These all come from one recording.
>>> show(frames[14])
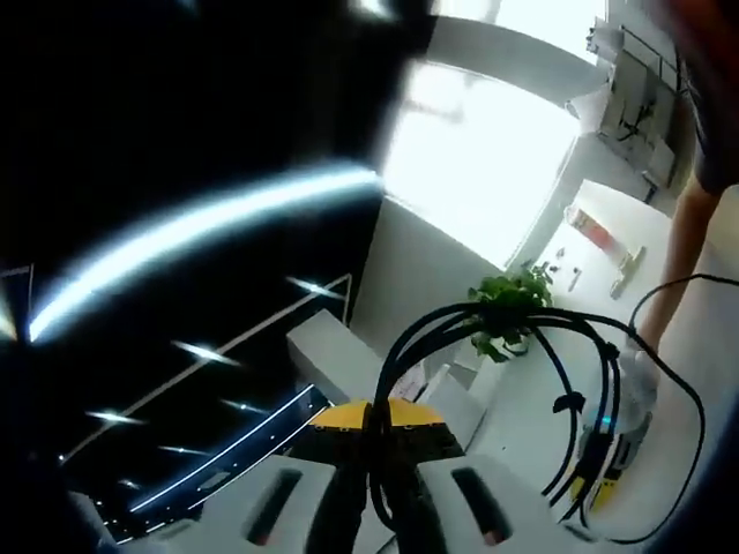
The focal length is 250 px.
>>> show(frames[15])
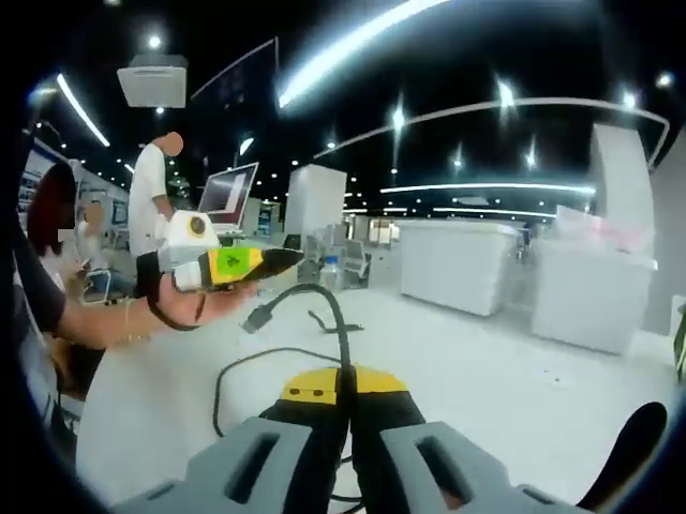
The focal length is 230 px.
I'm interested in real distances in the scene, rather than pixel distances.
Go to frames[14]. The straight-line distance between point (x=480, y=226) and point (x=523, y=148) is 0.94 m.
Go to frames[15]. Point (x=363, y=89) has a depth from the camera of 2.38 m.
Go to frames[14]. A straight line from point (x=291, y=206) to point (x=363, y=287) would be 2.03 m long.
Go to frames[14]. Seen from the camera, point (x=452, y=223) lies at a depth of 2.52 m.
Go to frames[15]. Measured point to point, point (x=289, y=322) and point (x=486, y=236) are 0.55 m apart.
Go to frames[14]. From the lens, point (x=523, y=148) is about 1.67 m away.
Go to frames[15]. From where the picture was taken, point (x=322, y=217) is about 4.99 m away.
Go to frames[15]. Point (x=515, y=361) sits 0.32 m from the camera.
